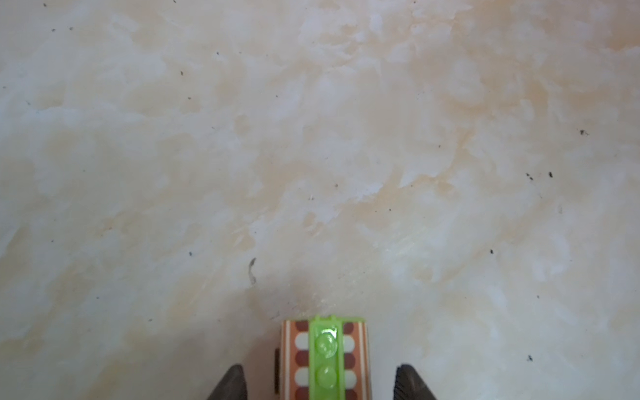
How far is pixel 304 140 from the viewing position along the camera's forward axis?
149 millimetres

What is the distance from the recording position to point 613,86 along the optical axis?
18.5cm

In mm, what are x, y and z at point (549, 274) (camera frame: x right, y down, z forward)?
(100, 30, 143)

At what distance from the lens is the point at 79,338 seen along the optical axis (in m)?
0.114

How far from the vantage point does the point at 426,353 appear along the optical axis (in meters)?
0.126

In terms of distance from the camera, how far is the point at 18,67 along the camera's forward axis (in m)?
0.144

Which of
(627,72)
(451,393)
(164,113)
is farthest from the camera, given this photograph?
(627,72)

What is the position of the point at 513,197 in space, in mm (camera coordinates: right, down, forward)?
(91, -1, 153)

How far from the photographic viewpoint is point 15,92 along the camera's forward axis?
0.458 feet

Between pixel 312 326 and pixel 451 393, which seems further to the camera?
pixel 451 393

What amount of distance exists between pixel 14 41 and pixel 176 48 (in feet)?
0.229

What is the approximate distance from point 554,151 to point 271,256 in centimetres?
14.9

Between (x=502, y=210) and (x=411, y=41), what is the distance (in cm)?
9.6

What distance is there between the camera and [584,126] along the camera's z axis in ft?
0.566

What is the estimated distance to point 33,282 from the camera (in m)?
0.118

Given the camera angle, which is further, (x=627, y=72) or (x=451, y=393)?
(x=627, y=72)

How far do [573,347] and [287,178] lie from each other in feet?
0.441

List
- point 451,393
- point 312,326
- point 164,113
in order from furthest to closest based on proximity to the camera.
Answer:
point 164,113 → point 451,393 → point 312,326

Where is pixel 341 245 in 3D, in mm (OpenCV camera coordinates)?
(9, 17, 136)

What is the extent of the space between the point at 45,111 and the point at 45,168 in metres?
0.025

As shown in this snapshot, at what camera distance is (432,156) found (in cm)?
15.5

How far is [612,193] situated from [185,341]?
0.203 metres
